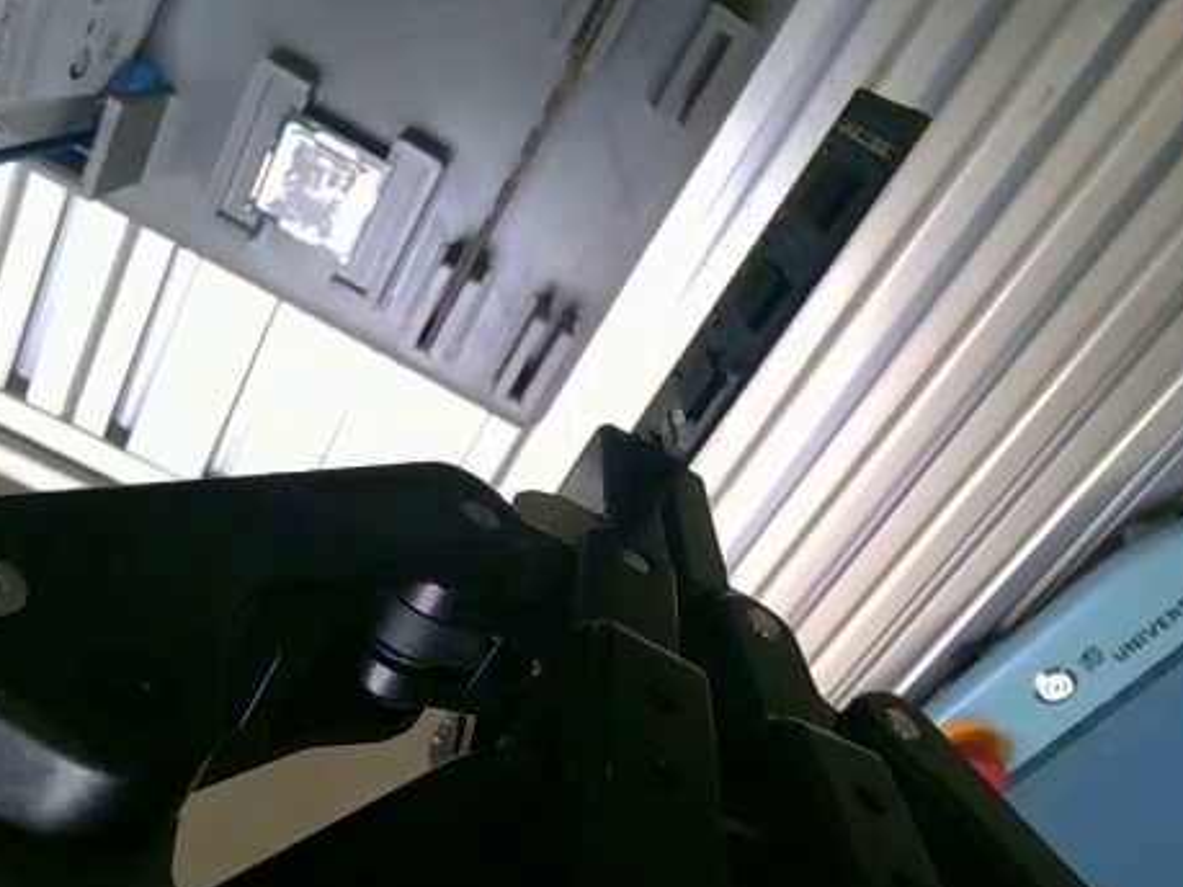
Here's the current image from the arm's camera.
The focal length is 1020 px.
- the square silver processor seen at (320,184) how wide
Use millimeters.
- 37 mm.
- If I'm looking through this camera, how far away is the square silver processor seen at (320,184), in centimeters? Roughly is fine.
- 33 cm.
